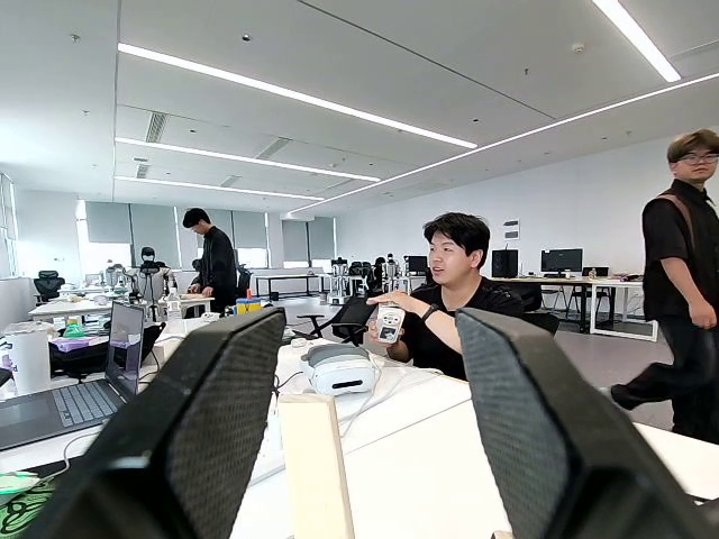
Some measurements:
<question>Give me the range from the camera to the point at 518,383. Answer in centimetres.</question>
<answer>6.5 centimetres.</answer>
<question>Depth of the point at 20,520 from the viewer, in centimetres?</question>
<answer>43.1 centimetres.</answer>
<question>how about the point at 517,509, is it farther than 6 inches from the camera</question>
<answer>No.</answer>
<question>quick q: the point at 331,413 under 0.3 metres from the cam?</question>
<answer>Yes.</answer>
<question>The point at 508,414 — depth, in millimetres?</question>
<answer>70 millimetres.</answer>
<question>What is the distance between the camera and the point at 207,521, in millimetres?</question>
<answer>61 millimetres.</answer>
